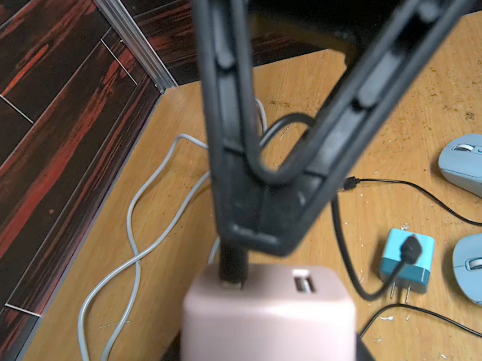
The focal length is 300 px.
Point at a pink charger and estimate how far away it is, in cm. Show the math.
Pixel: (265, 339)
Opposite edges: (180, 347), (355, 347)
Apparent size = 355 - 180 = 175 px
Real size: about 4.0 cm
Distance = focal length * real size / apparent size = 300 * 4.0 / 175 = 6.9 cm
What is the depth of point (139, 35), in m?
0.642
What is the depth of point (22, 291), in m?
0.437
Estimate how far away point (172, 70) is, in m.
0.707
